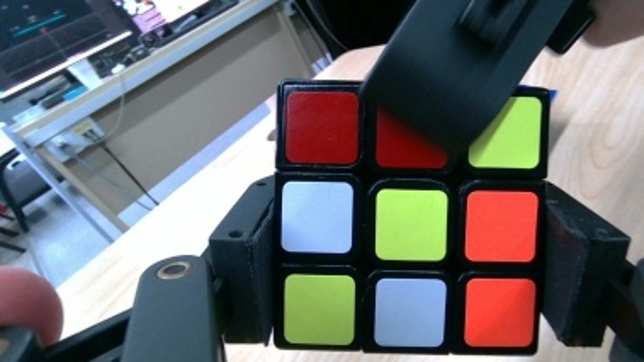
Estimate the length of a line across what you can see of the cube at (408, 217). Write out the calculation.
True span: about 6.1 cm
Opposite edges: (274, 214), (544, 222)
Apparent span = sqrt((544 - 274)^2 + (222 - 214)^2) = 270 px
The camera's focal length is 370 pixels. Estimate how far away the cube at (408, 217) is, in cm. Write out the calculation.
Depth = focal length * true span / apparent span = 370 * 6.1 / 270 = 8.4 cm
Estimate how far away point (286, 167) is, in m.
0.083
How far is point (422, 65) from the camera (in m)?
0.066
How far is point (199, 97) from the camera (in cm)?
156.3
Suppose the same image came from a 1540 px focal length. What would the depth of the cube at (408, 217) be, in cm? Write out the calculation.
Depth = focal length * true span / apparent span = 1540 * 6.1 / 270 = 34.8 cm
